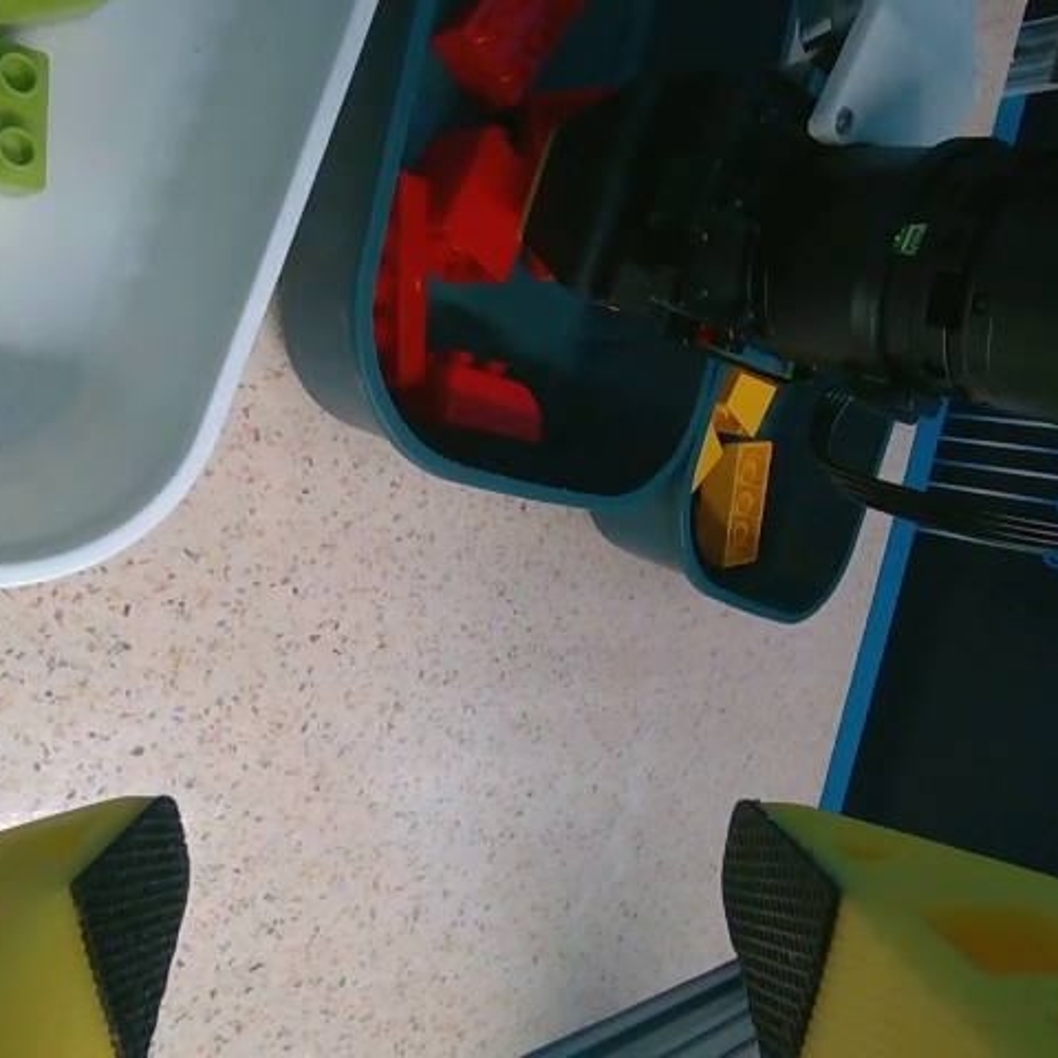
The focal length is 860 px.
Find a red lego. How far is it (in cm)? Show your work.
Position in the image: (474, 175)
Edges: (472, 132), (483, 281)
Size in pixels = sqrt((483 - 472)^2 + (281 - 132)^2) = 149 px
Actual size: about 4.7 cm
Depth = focal length * actual size / size in pixels = 860 * 4.7 / 149 = 27.1 cm
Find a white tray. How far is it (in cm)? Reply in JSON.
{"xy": [18, 402], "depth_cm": 22.9}
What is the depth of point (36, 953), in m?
0.063
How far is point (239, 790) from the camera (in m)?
0.304
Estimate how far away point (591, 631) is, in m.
0.419
